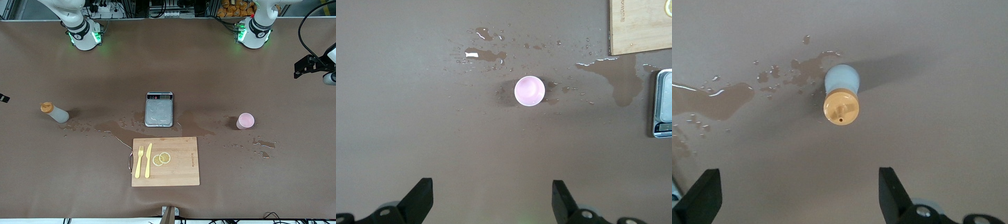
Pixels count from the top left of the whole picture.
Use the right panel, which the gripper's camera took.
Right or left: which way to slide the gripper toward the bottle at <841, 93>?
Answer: right
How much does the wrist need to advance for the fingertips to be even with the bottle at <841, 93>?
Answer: 235 mm
